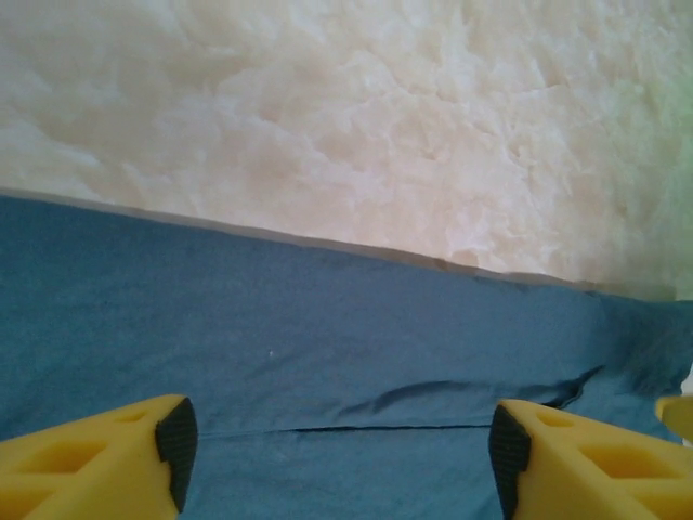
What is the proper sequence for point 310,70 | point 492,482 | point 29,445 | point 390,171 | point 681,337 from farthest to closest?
1. point 681,337
2. point 492,482
3. point 390,171
4. point 310,70
5. point 29,445

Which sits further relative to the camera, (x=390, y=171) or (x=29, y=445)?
(x=390, y=171)

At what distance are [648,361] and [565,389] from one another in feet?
0.37

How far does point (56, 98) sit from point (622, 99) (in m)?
0.46

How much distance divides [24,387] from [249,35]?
192 millimetres

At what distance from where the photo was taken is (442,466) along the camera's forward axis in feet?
0.86

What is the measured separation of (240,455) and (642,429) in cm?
37.0

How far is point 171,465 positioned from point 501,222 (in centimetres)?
27.8

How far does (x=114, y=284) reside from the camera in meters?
0.18

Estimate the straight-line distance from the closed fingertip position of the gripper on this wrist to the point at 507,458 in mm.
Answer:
35

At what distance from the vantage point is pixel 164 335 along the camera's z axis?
0.19 m

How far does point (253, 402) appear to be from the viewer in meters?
0.21

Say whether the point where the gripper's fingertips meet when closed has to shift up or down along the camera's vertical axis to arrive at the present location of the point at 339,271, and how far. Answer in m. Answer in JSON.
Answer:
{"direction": "up", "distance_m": 0.030}

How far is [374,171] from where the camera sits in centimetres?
25.4

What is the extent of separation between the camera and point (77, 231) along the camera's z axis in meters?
0.18

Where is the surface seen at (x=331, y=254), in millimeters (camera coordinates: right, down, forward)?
(-4, -5, 230)

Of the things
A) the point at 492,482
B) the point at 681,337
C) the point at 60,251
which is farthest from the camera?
the point at 681,337

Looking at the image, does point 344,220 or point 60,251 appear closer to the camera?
point 60,251

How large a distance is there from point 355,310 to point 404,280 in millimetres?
36

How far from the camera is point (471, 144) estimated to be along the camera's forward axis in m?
0.30

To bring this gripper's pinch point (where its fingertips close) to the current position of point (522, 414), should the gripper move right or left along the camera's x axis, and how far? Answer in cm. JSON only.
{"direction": "right", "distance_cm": 3.5}

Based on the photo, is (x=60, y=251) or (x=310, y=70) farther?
(x=310, y=70)

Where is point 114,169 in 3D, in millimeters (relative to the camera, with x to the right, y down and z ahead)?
(-99, -41, 186)

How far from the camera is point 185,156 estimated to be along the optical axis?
0.661ft

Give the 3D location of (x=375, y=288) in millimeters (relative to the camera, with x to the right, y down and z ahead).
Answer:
(21, 14, 247)

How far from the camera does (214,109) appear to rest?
20.9 cm

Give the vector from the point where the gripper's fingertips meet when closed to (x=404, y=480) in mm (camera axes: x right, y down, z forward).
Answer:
(37, 93, 155)
